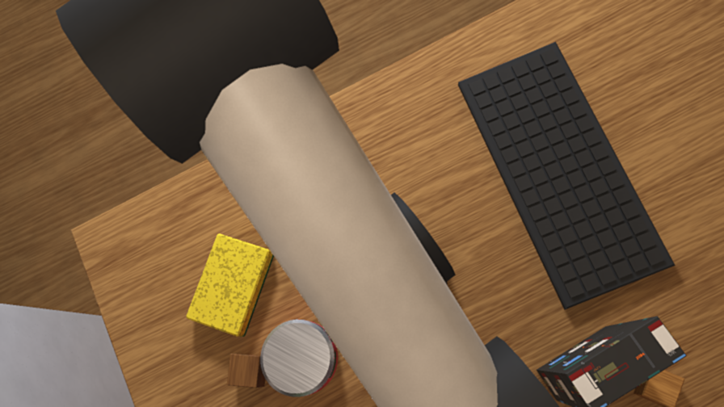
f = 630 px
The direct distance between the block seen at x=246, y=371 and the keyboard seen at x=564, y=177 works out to 43 cm.
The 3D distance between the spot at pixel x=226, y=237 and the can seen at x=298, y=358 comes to 17 cm.
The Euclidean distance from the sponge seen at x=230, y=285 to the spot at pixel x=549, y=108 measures 44 cm.
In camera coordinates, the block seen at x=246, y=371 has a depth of 71 cm.
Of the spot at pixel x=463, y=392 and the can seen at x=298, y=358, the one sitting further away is the can seen at x=298, y=358.
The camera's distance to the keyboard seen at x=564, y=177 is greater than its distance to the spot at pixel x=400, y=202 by 13 cm.
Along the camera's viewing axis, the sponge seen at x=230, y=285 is 75 cm out.
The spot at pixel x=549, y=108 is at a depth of 76 cm.
